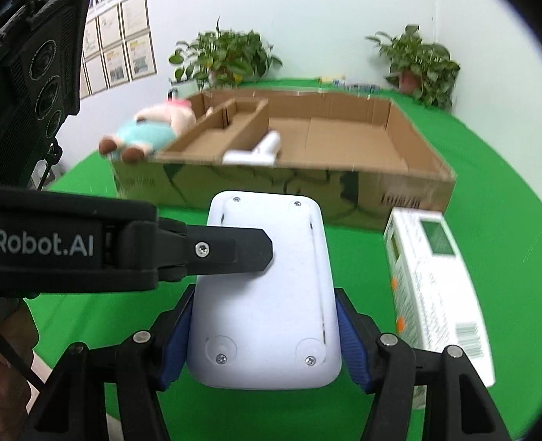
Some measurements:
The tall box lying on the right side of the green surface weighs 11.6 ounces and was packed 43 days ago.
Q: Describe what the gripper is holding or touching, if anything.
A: The gripper appears to be holding a white block-like object with rounded corners.
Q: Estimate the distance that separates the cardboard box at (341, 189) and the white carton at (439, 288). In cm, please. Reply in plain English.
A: I'd say 11.9 cm.
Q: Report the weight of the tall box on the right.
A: The box on the right weighs 11.6 ounces.
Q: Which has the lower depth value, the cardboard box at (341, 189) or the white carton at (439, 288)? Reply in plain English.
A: The white carton is closer to the camera.
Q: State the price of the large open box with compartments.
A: Can't tell from the photo
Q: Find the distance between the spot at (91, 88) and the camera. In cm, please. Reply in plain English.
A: Somewhere near 120.4 cm.
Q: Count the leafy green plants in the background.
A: Two plants
